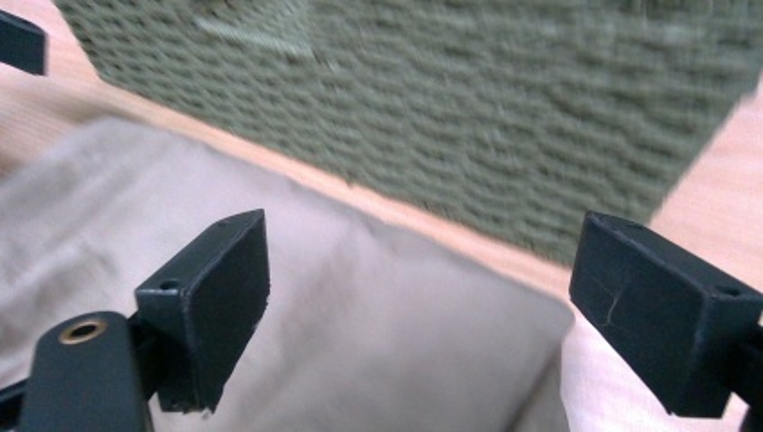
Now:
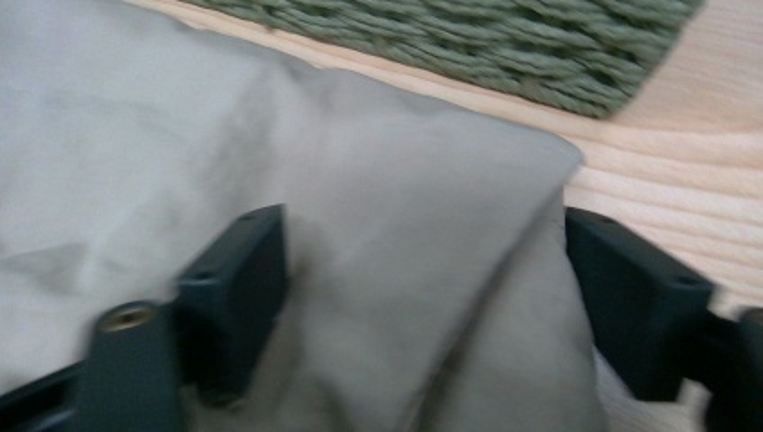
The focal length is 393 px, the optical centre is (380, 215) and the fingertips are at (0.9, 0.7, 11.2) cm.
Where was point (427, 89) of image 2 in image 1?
[464, 240]
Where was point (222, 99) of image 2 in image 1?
[321, 248]
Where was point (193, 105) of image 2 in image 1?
[304, 252]
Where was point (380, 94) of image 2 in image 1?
[430, 248]
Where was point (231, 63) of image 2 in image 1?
[327, 219]
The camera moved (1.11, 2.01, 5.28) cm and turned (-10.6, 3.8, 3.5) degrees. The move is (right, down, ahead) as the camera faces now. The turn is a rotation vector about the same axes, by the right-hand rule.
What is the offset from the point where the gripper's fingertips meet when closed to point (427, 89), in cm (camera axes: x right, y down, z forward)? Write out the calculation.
Same point in image 1: (464, 240)
Lens distortion: small
Without the rotation = (464, 240) rotated by (10.6, -3.8, -3.5) degrees = (437, 163)
Parallax in y = 163 - 89 = 74 px
Pixels from centre = 163 - 215 = -52 px
Depth = (focal length * move down - pixels from centre * move ahead) / parallax = (393 * 2.01 - (-52) * 5.28) / 74 = (789.93 - (-274.56)) / 74 = 1064.49 / 74 = 14.4 cm
Right of the camera = (x - centre x) * depth / focal length = (427 - 380) * 14.4 / 393 = 1.7 cm
Down from the camera = (y - centre y) * depth / focal length = (89 - 215) * 14.4 / 393 = -4.6 cm
Offset = (right, down, depth) - fingertips = (1.7, -4.6, 14.4) - (0.9, 0.7, 11.2) = (0.8, -5.3, 3.2) cm
Between the fingers? no
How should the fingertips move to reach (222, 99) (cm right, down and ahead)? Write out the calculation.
Same point in image 1: (321, 248)
Lens distortion: small
Without the rotation = (321, 248) rotated by (10.6, -3.8, -3.5) degrees = (294, 179)
Parallax in y = 179 - 99 = 80 px
Pixels from centre = 179 - 215 = -36 px
Depth = (focal length * move down - pixels from centre * move ahead) / parallax = (393 * 2.01 - (-36) * 5.28) / 80 = (789.93 - (-190.08)) / 80 = 980.01 / 80 = 12.3 cm
Right of the camera = (x - centre x) * depth / focal length = (222 - 380) * 12.3 / 393 = -4.9 cm
Down from the camera = (y - centre y) * depth / focal length = (99 - 215) * 12.3 / 393 = -3.6 cm
Offset = (right, down, depth) - fingertips = (-4.9, -3.6, 12.3) - (0.9, 0.7, 11.2) = (-5.8, -4.3, 1.1) cm
Between the fingers? no
